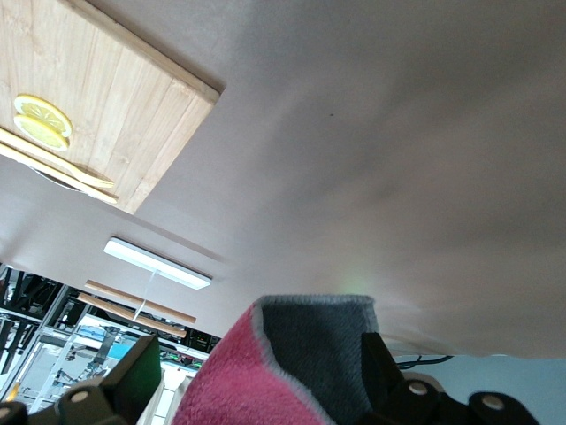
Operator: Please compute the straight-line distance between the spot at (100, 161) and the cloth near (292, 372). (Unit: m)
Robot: about 0.368 m
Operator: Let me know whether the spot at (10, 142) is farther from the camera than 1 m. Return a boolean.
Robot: false
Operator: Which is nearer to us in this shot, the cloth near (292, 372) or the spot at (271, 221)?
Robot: the cloth near (292, 372)
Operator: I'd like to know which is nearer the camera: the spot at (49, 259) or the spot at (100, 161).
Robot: the spot at (100, 161)
